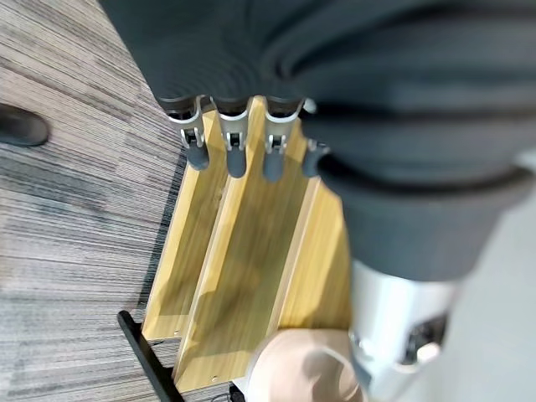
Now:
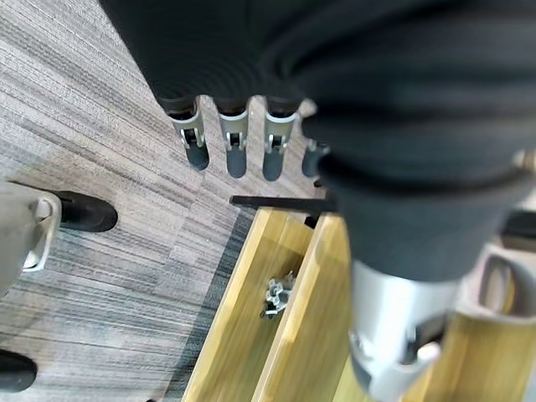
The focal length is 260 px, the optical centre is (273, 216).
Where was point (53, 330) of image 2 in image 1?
[4, 246]
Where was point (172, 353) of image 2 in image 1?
[138, 267]
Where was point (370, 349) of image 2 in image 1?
on the gripper
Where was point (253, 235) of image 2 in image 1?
hidden
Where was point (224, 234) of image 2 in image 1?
[173, 152]
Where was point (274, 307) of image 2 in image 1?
hidden
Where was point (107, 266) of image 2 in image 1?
[49, 182]
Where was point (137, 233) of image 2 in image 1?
[75, 148]
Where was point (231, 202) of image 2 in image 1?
hidden
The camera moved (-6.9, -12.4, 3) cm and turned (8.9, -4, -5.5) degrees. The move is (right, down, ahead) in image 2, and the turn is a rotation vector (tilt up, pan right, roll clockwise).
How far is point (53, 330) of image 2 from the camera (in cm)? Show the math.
Match in image 1: (4, 246)
Lens distortion: small
Without the rotation = (4, 246) rotated by (-8.9, 4, 5.5) degrees = (31, 260)
Disparity in y = 260 - 330 = -70 px
Pixels from centre = 260 - 216 = 44 px
Depth = (focal length * move down - pixels from centre * move ahead) / disparity = (260 * (-12.4) - 44 * 3) / (-70) = (-3224 - 132) / (-70) = -3356 / (-70) = 47.9 cm
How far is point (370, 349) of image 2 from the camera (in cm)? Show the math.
Match in image 1: it moves with the camera, so can't triangulate
Depth by eye: about 7.1 cm
